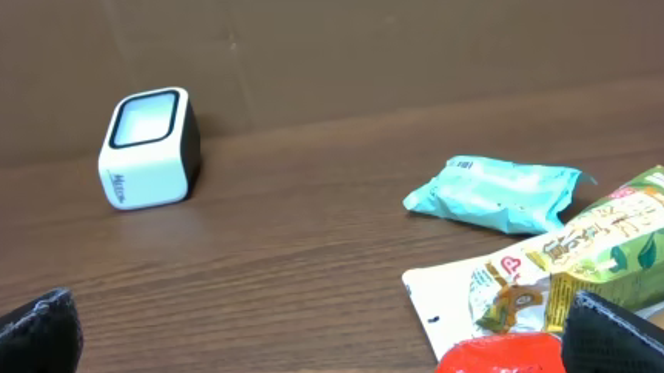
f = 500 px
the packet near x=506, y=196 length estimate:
11.3 centimeters
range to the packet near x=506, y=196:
38.7 centimeters
